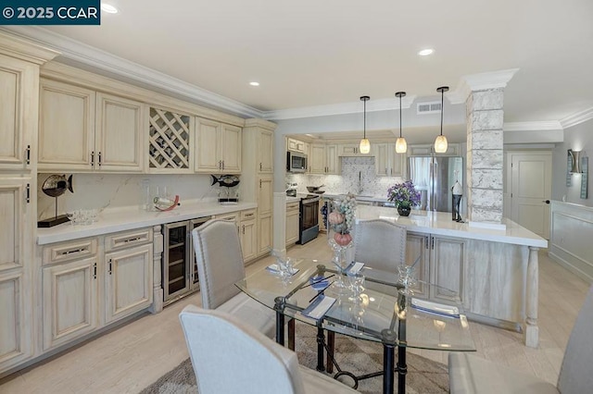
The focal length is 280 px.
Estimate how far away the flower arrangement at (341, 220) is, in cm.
195.6
